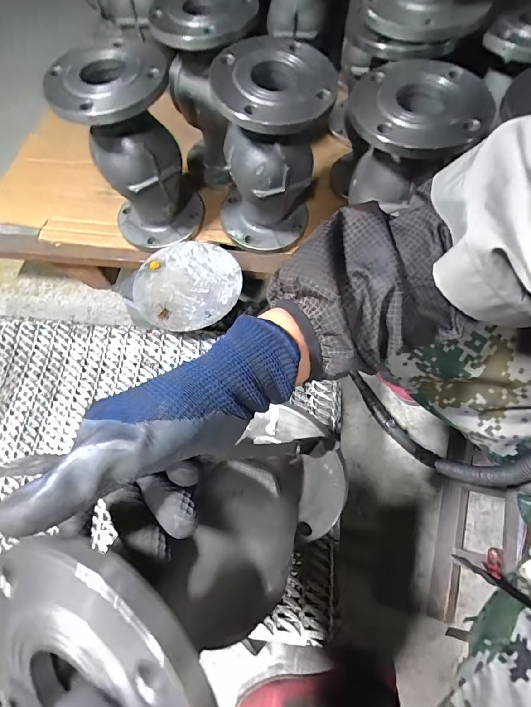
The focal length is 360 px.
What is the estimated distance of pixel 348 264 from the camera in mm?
238

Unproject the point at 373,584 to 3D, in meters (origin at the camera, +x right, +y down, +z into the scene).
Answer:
(0.183, 0.391, 0.612)

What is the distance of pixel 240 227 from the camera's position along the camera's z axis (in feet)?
2.346

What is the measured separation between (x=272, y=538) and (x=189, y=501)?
0.094 meters

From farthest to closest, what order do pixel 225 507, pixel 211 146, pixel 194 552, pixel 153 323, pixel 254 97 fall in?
pixel 211 146 > pixel 153 323 > pixel 254 97 > pixel 225 507 > pixel 194 552

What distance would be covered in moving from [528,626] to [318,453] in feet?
0.785

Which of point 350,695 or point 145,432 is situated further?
point 350,695

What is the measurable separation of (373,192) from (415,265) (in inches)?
14.63

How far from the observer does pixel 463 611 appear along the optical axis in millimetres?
582

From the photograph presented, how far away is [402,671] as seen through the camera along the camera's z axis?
1.845ft

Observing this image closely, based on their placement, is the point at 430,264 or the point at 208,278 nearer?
the point at 430,264

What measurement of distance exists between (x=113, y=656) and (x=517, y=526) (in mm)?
456

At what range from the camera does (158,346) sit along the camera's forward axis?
574mm

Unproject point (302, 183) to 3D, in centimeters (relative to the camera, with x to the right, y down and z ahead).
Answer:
(5.8, -26.9, 57.1)

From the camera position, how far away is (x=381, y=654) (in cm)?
56.5

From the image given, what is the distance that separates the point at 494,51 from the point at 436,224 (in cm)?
36.9

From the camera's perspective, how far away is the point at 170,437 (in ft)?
0.618

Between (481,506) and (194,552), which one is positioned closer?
(194,552)

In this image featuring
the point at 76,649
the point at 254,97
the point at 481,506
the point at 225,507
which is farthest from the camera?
the point at 481,506

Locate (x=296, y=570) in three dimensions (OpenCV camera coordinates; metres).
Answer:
(0.039, 0.271, 0.450)

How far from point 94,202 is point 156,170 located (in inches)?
11.11

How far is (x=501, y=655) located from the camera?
315 millimetres

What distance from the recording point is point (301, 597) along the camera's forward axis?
1.426 ft
